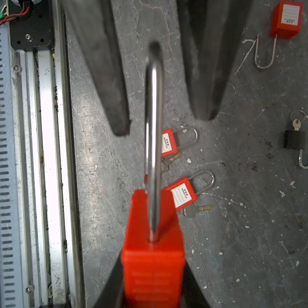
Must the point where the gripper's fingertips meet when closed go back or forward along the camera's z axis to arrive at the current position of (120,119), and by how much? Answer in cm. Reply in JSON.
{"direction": "back", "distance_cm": 3.5}

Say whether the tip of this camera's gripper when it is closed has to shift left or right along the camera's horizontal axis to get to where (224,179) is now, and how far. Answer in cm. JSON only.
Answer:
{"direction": "right", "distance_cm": 12.4}

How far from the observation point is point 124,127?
0.06m

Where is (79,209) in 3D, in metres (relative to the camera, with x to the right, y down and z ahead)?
(-0.127, 0.089, 0.295)

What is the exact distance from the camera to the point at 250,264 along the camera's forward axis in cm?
7.9

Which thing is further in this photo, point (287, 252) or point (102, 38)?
point (287, 252)

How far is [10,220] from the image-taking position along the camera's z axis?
11.42 inches

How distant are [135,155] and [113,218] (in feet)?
0.35

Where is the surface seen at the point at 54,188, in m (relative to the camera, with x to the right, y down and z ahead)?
(-0.171, 0.056, 0.295)

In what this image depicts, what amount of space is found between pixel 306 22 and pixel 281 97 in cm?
13.3

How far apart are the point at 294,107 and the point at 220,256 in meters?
0.27

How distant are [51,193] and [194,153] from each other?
0.25 meters

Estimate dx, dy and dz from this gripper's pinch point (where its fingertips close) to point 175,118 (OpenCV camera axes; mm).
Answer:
(38, -108, 208)

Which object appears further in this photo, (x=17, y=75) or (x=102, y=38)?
(x=17, y=75)

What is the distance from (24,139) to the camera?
0.29m

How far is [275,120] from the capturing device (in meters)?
0.30

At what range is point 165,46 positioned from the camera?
306 mm

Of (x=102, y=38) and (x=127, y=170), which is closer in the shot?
(x=102, y=38)

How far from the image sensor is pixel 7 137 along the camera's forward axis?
0.29 metres

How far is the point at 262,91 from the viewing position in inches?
12.04

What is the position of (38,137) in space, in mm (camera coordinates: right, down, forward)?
(-200, -27, 297)

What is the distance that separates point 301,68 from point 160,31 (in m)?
0.25

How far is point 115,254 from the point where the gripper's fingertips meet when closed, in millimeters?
235

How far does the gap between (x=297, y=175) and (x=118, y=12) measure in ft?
1.35

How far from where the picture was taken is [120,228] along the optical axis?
0.29 metres
